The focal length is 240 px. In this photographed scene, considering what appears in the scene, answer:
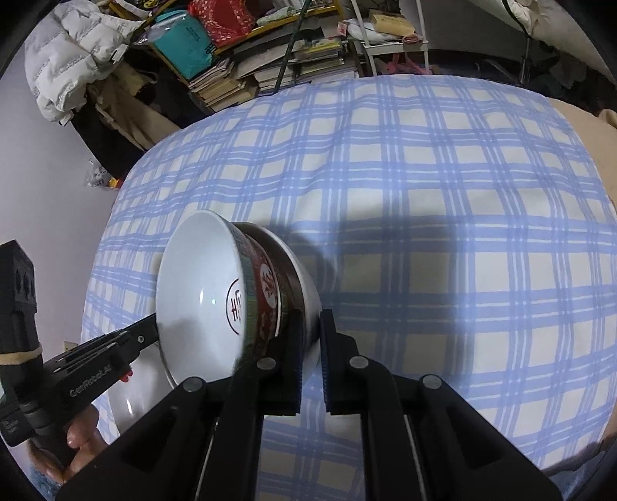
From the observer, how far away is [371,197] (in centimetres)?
18.5

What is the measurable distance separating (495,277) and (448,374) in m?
0.076

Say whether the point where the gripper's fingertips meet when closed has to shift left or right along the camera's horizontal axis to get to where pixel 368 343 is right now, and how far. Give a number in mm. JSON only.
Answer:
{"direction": "right", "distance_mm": 42}

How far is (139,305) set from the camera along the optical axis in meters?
0.250

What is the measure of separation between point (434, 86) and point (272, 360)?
32.8 cm

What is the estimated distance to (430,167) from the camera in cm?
17.7

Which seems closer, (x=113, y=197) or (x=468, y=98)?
(x=468, y=98)

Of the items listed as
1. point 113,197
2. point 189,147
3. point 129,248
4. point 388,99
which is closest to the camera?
point 388,99

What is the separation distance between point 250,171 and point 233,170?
2.4cm

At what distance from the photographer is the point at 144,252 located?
0.277 metres

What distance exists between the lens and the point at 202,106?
33.25 inches

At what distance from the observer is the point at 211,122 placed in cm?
33.6

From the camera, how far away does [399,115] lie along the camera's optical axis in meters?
0.205

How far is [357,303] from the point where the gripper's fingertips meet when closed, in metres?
0.051

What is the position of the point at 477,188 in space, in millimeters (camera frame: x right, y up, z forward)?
(140, 55, 154)

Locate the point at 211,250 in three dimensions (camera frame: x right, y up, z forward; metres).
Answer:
(-0.067, 0.003, 0.156)

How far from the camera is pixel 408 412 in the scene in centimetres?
6.4

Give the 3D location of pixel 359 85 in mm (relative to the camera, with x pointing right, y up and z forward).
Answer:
(66, 219, 243)

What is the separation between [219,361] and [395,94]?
319mm

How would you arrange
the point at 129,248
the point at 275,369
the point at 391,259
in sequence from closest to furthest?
1. the point at 275,369
2. the point at 391,259
3. the point at 129,248

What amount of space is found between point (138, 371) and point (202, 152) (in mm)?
313

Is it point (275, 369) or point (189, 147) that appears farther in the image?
point (189, 147)

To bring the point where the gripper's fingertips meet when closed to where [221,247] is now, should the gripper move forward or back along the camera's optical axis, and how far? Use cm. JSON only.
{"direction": "forward", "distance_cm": 2.5}

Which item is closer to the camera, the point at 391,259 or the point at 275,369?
the point at 275,369

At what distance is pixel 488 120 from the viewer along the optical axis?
0.166m

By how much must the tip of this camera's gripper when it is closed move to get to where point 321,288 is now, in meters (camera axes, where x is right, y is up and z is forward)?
(0.009, 0.012, 0.049)

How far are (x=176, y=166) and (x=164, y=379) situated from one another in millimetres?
309
